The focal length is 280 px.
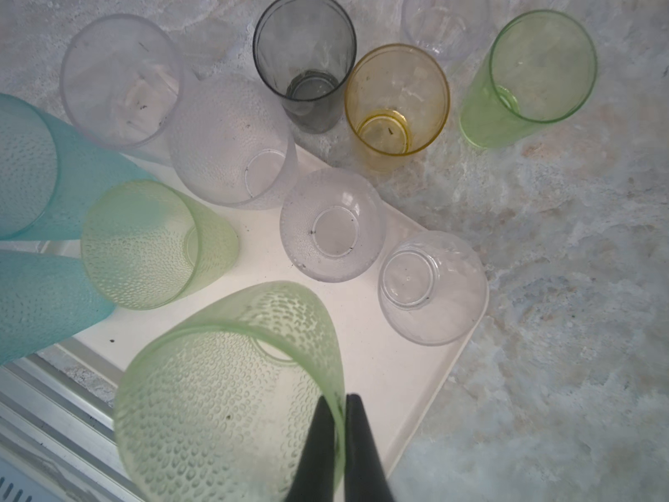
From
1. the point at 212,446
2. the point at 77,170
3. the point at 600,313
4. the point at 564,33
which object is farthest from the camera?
the point at 600,313

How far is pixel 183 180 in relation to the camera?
178 mm

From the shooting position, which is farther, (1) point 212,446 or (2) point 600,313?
(2) point 600,313

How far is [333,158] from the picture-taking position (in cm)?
27.7

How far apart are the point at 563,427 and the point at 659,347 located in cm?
11.5

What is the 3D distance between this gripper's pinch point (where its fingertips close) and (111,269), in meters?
0.172

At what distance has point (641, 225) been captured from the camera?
0.868ft

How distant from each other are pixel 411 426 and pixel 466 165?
23.8 centimetres

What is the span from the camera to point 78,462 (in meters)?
0.282

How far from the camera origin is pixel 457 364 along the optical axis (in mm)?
271

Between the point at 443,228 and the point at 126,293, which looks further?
the point at 443,228

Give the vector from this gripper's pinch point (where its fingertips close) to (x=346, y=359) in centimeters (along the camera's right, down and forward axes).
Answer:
(1.1, 4.7, 17.6)

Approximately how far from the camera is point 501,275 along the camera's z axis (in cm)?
26.9

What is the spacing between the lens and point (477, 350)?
0.270 meters

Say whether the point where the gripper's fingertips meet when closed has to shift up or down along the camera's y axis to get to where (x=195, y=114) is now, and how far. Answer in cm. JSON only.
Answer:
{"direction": "up", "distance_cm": 13.0}

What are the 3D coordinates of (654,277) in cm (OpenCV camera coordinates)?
(30.4, 2.3, 26.4)

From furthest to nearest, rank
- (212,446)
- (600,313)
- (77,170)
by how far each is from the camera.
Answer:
(600,313) > (77,170) > (212,446)

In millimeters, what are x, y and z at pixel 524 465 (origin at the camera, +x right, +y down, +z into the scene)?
(182, 192, 267)

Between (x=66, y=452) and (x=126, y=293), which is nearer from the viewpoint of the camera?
(x=126, y=293)

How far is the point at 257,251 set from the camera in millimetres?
274

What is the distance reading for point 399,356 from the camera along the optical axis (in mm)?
269

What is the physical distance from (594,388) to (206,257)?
0.361 meters

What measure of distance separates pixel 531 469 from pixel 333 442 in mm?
310

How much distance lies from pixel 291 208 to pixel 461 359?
0.212m

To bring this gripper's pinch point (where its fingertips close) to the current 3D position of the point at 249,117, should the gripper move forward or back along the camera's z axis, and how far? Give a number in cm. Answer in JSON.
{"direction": "forward", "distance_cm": 8.2}

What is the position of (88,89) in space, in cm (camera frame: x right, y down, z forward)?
(-17.4, -10.7, 20.2)

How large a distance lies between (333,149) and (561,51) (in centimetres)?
18.9
